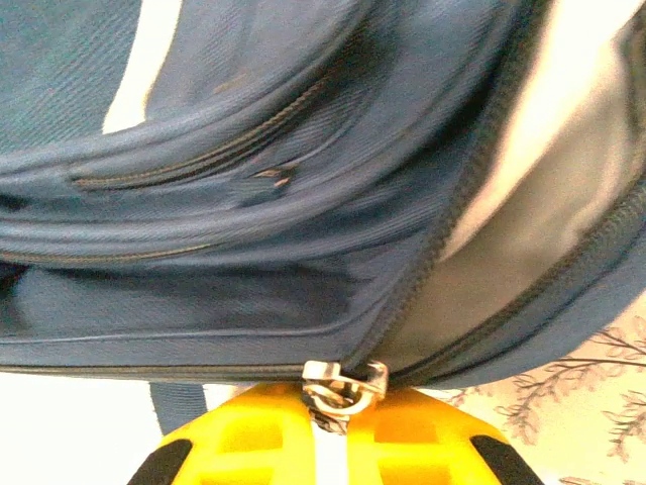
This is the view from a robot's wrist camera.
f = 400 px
Between the spot at <417, 439> and the spot at <628, 399>, the nearer to the camera turns out to be the spot at <417, 439>.
The depth of the spot at <453, 418> is 68 mm.
The distance separating the spot at <610, 374> and the spot at <453, 418> is roughly 103 mm.
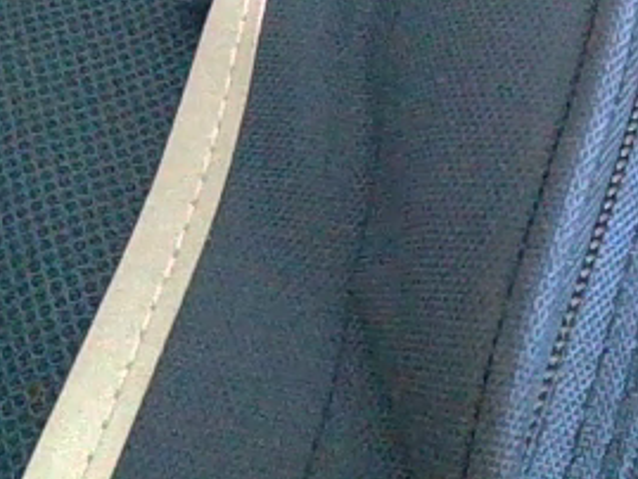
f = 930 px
The depth of the spot at <518, 378> is 93 mm.
The distance separating the spot at <492, 442> and the spot at <283, 276> is roughly 43 mm.
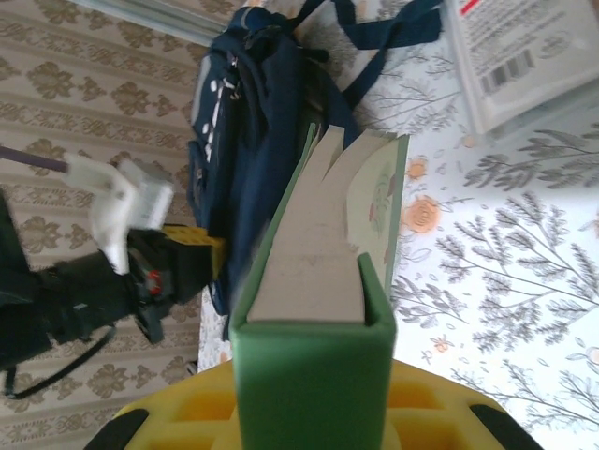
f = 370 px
The depth of the spot at <161, 58> is 760 mm.
The distance separating the spot at <582, 218> and the spot at <460, 366> is roughly 123 mm.
